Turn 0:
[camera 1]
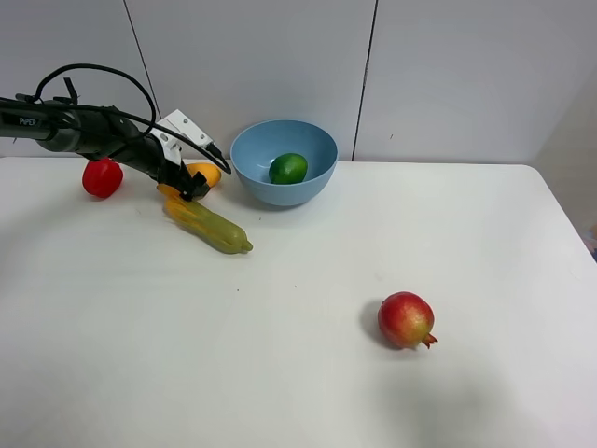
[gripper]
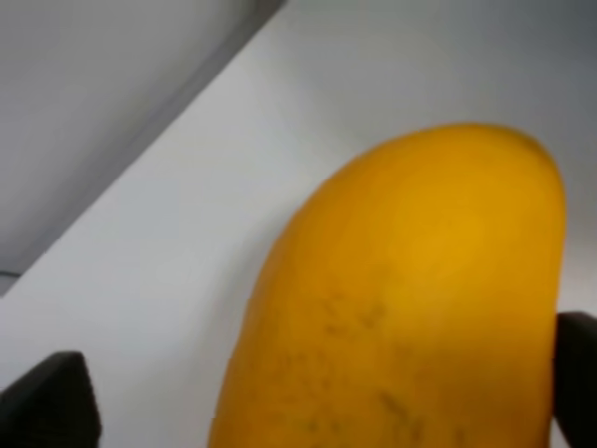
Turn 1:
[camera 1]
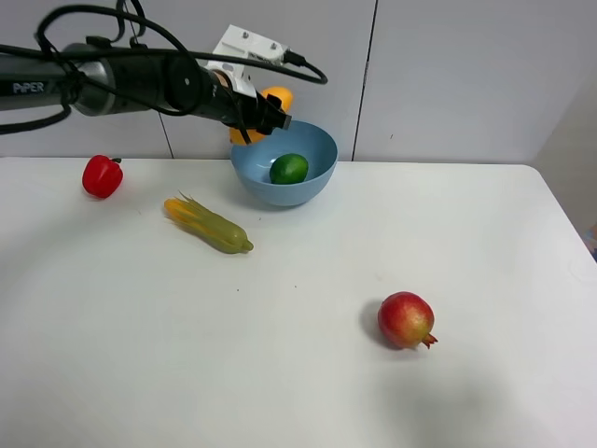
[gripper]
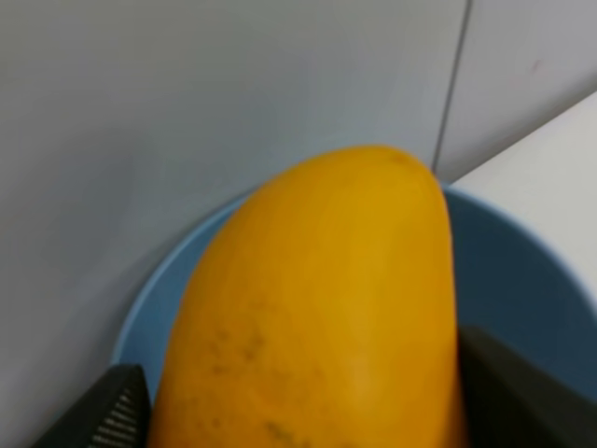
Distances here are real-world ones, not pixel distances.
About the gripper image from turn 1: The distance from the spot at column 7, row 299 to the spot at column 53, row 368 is 0.061m.
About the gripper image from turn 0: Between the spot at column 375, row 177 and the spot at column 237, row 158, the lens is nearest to the spot at column 375, row 177.
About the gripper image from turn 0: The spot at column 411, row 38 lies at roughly 0.157m from the camera.
